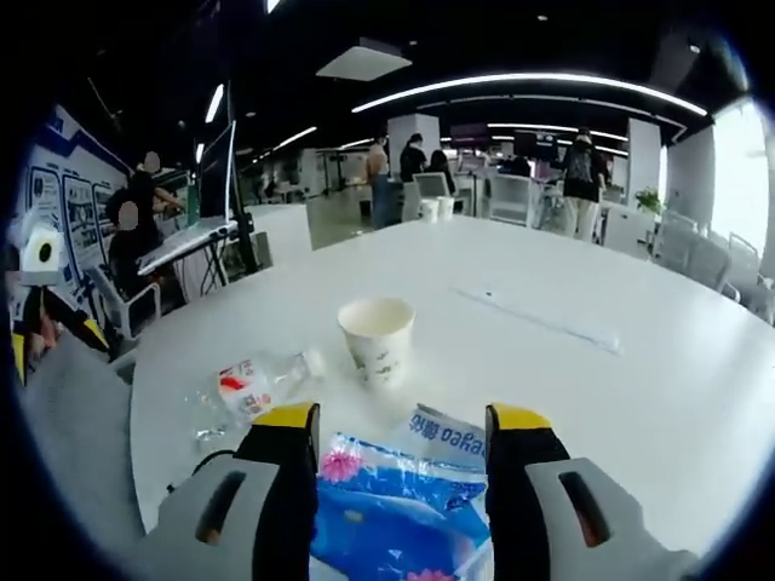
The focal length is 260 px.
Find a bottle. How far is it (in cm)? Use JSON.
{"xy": [248, 387], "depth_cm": 19.8}
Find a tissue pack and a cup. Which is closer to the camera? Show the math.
Tissue pack: at (400, 508), depth ≈ 11.4 cm
Cup: at (375, 339), depth ≈ 21.5 cm
Compare the depths: 11.4 < 21.5
Closer: tissue pack
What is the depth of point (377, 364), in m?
0.23
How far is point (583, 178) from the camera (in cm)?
176.7
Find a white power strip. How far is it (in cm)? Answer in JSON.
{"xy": [539, 321], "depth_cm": 34.7}
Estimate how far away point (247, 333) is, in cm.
36.0
